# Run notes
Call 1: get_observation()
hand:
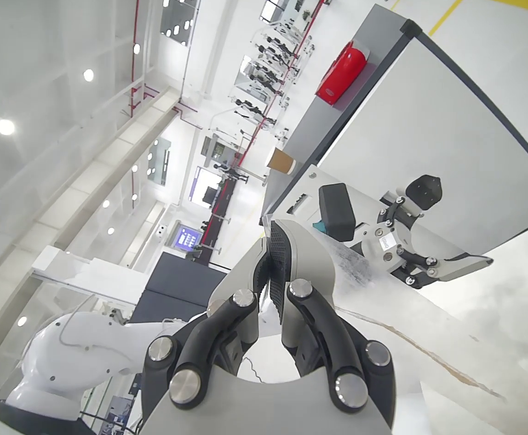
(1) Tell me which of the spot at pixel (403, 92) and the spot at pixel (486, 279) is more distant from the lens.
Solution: The spot at pixel (403, 92)
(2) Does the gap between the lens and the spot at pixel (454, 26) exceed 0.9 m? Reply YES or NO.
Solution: YES
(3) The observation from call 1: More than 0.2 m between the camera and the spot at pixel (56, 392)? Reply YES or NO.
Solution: YES
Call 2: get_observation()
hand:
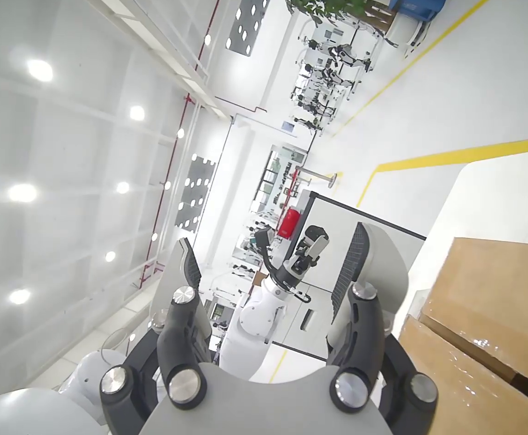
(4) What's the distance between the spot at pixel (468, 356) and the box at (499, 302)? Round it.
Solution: About 0.07 m
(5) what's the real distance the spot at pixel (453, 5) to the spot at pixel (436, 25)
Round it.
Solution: About 0.24 m
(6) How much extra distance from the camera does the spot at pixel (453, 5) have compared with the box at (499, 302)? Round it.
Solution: About 1.86 m
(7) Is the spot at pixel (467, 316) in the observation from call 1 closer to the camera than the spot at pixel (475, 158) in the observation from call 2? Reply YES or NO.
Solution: YES
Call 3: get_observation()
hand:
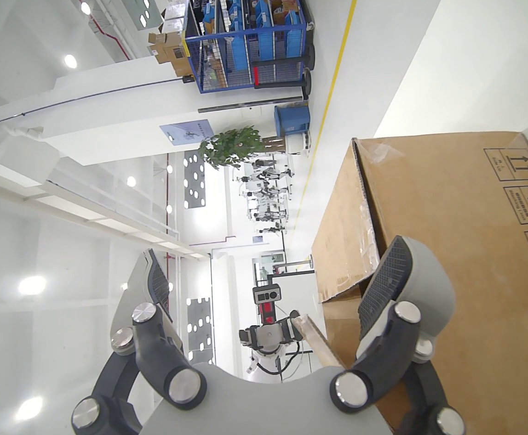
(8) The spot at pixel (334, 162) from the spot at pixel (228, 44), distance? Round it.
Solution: About 2.16 m
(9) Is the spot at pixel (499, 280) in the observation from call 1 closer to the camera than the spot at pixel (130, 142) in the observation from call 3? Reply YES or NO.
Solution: YES
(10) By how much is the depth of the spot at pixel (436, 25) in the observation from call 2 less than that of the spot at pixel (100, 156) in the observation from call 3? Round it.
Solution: 1.85 m
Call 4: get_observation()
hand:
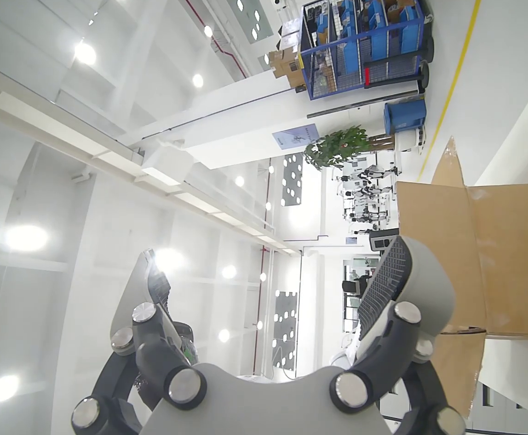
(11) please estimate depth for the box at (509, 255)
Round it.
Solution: About 0.31 m
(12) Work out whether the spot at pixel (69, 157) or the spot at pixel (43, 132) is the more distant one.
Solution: The spot at pixel (69, 157)
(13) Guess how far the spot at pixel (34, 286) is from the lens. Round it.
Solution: About 4.63 m
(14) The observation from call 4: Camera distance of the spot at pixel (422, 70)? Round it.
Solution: About 2.99 m
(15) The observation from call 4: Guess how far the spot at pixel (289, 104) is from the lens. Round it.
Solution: About 3.83 m
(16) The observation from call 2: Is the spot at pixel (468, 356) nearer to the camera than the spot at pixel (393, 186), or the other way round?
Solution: The spot at pixel (468, 356)
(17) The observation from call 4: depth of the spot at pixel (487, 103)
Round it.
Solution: About 1.56 m
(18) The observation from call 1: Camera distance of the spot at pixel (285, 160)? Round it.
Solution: About 0.75 m
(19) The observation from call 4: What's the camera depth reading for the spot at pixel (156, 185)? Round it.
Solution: About 5.91 m
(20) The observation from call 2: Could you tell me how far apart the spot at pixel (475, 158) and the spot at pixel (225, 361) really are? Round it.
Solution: About 1.61 m
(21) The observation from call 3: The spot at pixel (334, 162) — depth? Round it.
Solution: About 2.56 m
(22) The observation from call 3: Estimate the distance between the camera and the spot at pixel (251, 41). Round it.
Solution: About 2.94 m
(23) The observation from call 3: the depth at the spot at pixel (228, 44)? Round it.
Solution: About 2.95 m
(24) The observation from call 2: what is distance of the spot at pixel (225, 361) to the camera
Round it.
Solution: About 0.50 m
